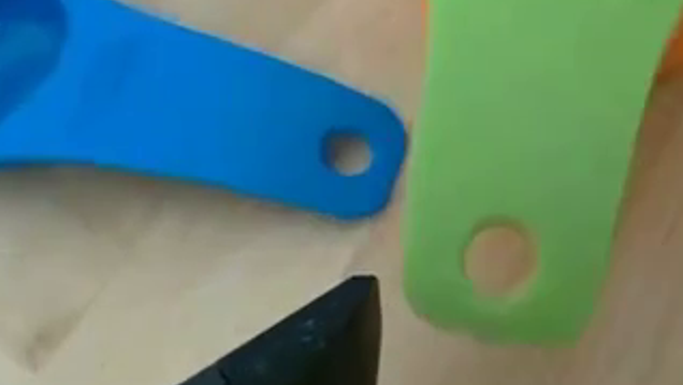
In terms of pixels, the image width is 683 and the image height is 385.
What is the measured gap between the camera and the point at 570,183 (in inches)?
3.61

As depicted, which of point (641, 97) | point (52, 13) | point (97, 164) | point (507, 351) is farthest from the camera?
point (52, 13)

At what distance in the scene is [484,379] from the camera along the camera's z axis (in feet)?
0.43

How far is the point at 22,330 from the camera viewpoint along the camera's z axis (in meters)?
0.17

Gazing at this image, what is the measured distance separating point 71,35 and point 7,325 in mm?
65

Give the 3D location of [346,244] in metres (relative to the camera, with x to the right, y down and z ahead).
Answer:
(0.002, 0.011, 0.151)

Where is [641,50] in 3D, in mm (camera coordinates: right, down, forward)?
(42, -20, 91)

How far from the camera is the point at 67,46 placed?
166 millimetres

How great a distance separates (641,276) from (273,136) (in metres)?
0.08

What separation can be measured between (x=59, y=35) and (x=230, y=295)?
7.8cm

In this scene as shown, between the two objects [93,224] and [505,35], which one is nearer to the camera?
[505,35]

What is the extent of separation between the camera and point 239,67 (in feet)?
0.52

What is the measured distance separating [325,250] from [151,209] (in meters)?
0.04

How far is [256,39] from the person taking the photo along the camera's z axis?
18.1 cm

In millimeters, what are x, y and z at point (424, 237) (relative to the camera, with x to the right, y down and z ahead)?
(11, 6, 94)

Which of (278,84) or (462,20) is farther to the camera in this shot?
(278,84)

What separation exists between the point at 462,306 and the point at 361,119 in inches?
2.75

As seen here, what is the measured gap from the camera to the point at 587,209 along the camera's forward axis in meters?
0.09

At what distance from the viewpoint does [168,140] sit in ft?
0.50

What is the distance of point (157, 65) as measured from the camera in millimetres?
160

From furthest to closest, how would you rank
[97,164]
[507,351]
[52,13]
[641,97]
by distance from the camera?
1. [52,13]
2. [97,164]
3. [507,351]
4. [641,97]

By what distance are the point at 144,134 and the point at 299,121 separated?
0.104 feet

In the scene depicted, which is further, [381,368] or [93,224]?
[93,224]
